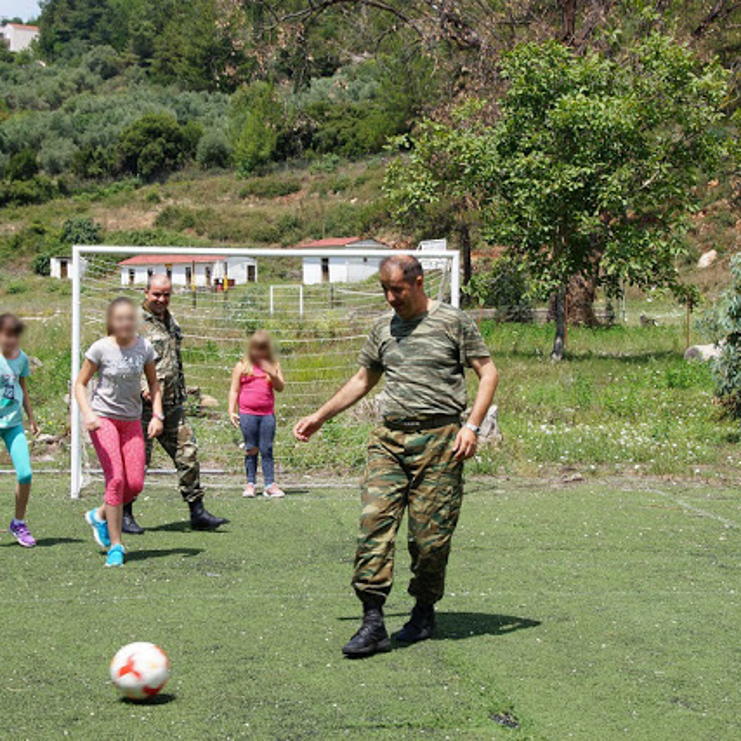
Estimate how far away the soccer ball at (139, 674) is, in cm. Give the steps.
Edges: (109, 670), (169, 670)
Real size ≈ 25.1 cm
Apparent size = 169 - 109 = 60 px
Focal length ≈ 1100 px
Depth = focal length × real size / apparent size = 1100 × 25.1 / 60 = 460.2 cm
